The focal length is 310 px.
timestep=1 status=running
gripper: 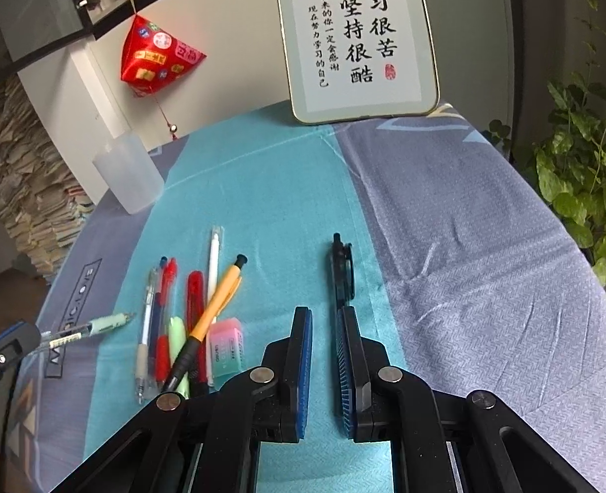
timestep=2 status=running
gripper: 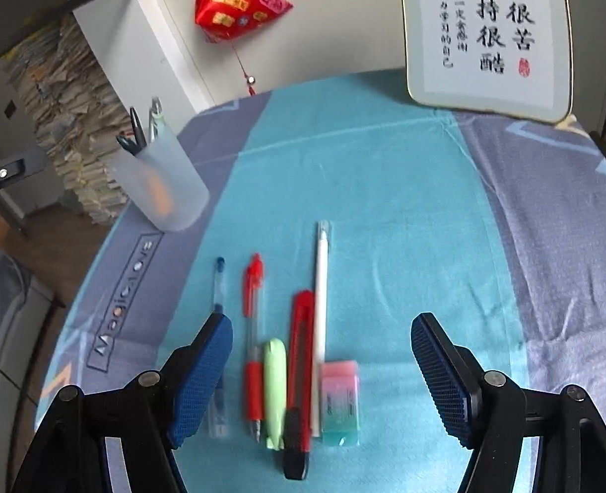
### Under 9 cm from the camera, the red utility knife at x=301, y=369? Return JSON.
{"value": false}

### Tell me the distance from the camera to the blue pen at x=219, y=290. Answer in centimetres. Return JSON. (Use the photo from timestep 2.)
{"value_cm": 23.4}

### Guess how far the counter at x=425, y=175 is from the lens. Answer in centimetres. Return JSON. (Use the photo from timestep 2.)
{"value_cm": 23.8}

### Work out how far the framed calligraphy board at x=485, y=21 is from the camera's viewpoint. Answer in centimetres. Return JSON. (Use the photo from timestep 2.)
{"value_cm": 21.1}

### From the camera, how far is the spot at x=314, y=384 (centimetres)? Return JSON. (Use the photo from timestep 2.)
{"value_cm": 15.8}

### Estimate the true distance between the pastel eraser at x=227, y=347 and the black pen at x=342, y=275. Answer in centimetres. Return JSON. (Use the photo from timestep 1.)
{"value_cm": 8.9}

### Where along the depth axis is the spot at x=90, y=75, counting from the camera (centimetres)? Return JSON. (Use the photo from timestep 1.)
{"value_cm": 55.6}

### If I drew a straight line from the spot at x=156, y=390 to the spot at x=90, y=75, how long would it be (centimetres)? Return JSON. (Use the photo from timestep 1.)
{"value_cm": 79.6}

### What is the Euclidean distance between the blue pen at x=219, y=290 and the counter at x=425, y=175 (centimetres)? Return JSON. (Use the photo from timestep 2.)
{"value_cm": 19.3}

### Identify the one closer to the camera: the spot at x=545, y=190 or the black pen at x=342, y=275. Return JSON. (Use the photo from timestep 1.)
{"value": "black pen at x=342, y=275"}

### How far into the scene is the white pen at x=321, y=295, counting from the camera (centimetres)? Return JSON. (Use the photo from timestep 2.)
{"value_cm": 19.6}

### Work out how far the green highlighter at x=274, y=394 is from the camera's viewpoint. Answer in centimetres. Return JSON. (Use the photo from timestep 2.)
{"value_cm": 15.9}

